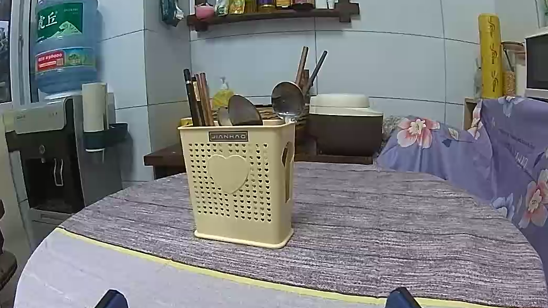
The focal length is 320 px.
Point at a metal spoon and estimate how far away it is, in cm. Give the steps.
Pixel: (286, 99)
Endpoints: (287, 81), (287, 123)
Apparent span = 123 - 81 = 42 px
Actual span: about 5.1 cm
Distance from the camera = focal length * actual span / apparent span = 320 * 5.1 / 42 = 38.9 cm
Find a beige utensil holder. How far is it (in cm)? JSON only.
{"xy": [239, 170], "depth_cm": 38.6}
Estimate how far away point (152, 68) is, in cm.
113.1
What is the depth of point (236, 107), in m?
0.354
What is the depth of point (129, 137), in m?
1.183
